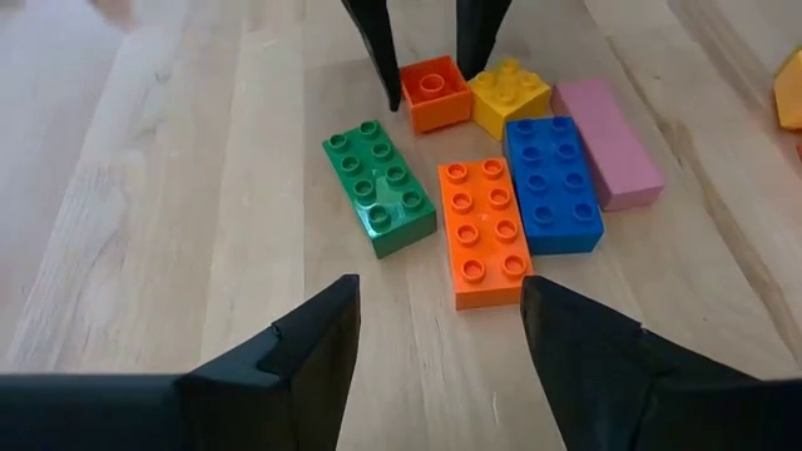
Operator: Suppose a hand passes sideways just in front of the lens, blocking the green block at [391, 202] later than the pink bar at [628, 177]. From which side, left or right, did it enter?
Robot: Right
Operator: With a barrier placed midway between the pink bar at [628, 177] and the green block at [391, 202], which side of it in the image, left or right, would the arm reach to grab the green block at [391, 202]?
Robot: Left
